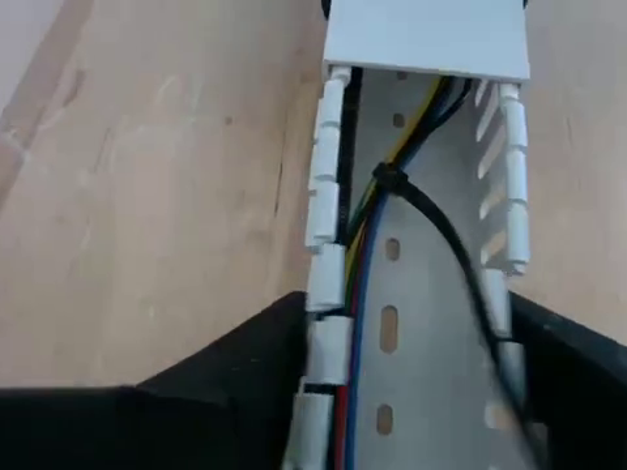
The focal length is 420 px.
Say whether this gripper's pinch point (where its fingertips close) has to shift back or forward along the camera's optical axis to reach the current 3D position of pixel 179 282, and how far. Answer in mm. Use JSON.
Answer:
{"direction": "forward", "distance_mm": 21}

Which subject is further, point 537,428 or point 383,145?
point 383,145

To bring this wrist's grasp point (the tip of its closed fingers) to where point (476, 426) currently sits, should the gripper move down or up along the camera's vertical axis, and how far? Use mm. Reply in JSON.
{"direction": "down", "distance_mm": 28}

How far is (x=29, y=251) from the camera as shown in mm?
134

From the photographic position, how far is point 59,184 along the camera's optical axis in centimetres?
14.3

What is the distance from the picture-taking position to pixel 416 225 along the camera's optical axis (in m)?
0.126

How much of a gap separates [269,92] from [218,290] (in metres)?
0.074

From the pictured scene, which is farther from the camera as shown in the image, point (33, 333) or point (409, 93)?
point (409, 93)

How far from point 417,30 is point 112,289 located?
4.36 inches

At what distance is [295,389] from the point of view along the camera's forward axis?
9.0cm

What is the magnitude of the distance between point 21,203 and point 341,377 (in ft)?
0.392

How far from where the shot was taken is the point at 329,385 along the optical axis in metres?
0.086

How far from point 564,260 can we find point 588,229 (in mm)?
15

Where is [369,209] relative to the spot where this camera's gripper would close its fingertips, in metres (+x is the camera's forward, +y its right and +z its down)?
(0.012, -0.003, -0.028)

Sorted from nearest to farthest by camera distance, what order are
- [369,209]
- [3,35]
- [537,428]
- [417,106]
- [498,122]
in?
[537,428] → [498,122] → [369,209] → [417,106] → [3,35]

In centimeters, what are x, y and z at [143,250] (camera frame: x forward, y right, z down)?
(13.3, -5.2, 0.5)

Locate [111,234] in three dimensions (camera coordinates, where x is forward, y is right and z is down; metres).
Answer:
(0.135, -0.062, 0.000)

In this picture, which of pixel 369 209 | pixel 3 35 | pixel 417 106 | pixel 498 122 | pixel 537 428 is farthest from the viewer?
pixel 3 35

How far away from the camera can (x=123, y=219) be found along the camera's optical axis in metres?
0.137

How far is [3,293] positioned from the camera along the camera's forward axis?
129 millimetres

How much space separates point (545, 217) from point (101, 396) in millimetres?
135

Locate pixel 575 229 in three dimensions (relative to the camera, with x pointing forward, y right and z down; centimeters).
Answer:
(13.0, 8.5, -0.2)

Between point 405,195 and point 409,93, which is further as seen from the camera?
point 409,93

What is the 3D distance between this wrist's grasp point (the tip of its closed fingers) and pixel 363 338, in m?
0.010

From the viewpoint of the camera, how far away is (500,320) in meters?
0.084

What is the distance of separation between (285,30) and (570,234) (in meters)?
0.127

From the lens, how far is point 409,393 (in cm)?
10.6
